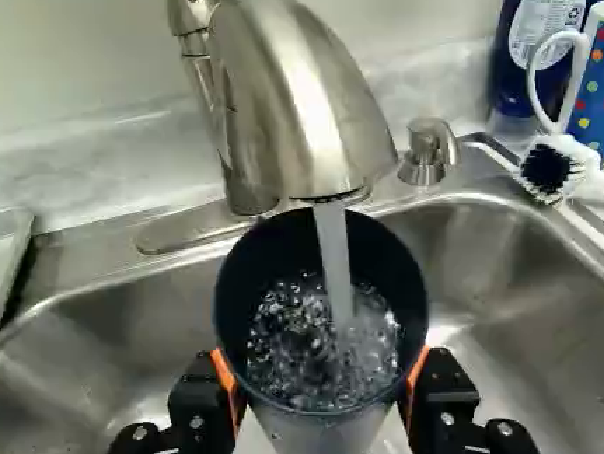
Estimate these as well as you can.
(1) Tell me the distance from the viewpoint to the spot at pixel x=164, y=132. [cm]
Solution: The spot at pixel x=164, y=132 sits 39.0 cm from the camera.
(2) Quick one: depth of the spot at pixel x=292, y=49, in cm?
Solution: The distance from the camera to the spot at pixel x=292, y=49 is 11.9 cm.
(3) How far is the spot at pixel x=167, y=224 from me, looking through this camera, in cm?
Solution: From the viewpoint of this photo, the spot at pixel x=167, y=224 is 37.6 cm away.
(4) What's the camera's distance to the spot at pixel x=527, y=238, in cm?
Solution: The distance from the camera to the spot at pixel x=527, y=238 is 33.8 cm.
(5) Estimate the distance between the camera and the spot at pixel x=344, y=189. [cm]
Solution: Measured from the camera, the spot at pixel x=344, y=189 is 10.7 cm away.
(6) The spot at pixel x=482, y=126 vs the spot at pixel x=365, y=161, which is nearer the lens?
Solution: Of the spot at pixel x=482, y=126 and the spot at pixel x=365, y=161, the lower depth value goes to the spot at pixel x=365, y=161.
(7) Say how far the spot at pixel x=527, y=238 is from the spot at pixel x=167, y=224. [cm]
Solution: The 3D distance between the spot at pixel x=527, y=238 and the spot at pixel x=167, y=224 comes to 38.2 cm.
